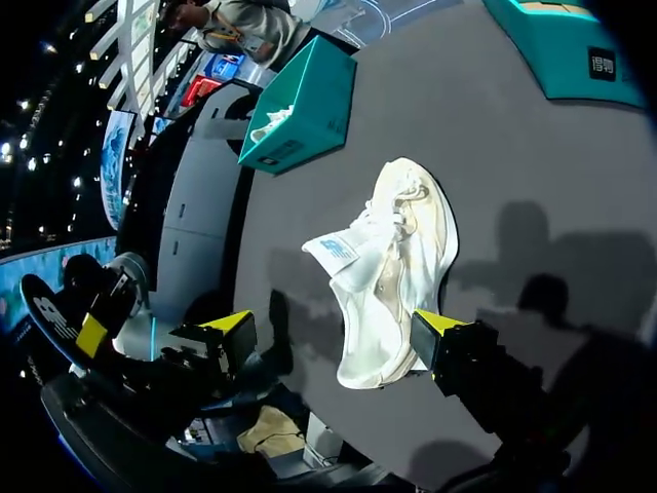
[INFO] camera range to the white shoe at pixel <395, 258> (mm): 200
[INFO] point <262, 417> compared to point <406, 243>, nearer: point <406, 243>
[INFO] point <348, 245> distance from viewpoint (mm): 191
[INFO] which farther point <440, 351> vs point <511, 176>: point <511, 176>
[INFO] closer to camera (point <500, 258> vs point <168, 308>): point <500, 258>
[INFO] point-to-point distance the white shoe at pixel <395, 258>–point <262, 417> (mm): 1821
